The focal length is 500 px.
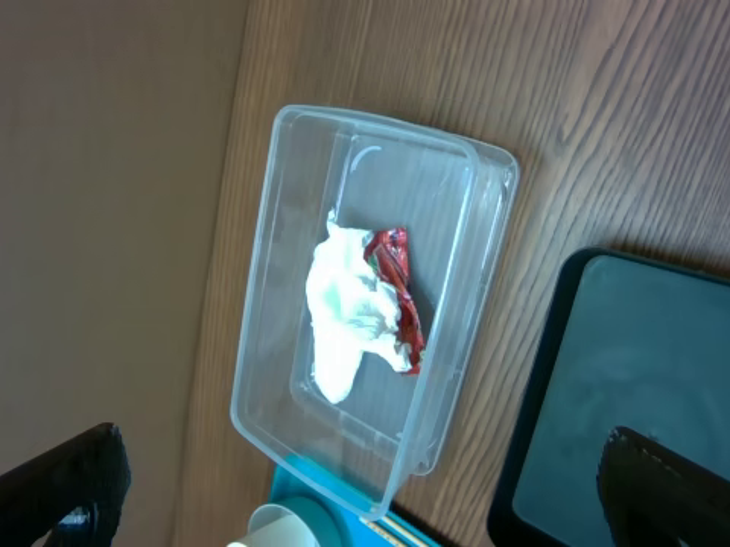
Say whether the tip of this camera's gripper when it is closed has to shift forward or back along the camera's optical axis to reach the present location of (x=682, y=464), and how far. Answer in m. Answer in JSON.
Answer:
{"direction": "back", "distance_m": 0.020}

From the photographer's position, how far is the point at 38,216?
45.4cm

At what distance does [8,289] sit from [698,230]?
1.899 ft

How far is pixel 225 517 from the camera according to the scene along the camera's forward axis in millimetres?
684

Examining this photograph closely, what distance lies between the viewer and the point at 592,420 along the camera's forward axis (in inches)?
15.61

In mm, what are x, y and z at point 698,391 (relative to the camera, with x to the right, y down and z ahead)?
(241, 85, 354)

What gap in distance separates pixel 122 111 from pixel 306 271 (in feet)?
0.798

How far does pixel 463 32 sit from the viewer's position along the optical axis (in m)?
0.420

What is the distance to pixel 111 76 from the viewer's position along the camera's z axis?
466 millimetres

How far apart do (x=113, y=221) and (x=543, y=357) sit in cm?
44.6

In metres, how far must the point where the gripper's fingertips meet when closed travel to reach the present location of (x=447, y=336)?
0.332

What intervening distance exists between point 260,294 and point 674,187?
34.8 centimetres

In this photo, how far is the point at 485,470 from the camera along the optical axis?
0.457 metres

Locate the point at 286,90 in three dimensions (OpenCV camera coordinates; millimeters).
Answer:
(-85, -199, 535)

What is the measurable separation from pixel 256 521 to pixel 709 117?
59.0cm

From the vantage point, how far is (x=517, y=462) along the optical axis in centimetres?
42.7

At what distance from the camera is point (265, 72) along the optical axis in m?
0.550

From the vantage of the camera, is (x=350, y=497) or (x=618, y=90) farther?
(x=350, y=497)

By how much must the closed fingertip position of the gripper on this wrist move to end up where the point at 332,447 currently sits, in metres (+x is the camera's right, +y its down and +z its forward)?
(-0.036, 0.163, 0.462)

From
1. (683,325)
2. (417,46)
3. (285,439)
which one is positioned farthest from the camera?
(285,439)

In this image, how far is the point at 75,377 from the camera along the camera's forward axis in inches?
21.29

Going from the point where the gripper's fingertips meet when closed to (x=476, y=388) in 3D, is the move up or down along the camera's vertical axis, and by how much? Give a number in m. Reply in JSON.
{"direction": "down", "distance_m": 0.071}

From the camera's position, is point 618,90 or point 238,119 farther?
point 238,119

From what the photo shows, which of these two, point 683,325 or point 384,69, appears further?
point 384,69

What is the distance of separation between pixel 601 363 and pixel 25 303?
1.714 ft

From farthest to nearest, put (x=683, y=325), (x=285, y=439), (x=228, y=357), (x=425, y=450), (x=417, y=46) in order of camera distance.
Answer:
(x=228, y=357)
(x=285, y=439)
(x=425, y=450)
(x=417, y=46)
(x=683, y=325)

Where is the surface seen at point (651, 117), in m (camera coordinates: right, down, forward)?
(0.206, -0.112, 0.352)
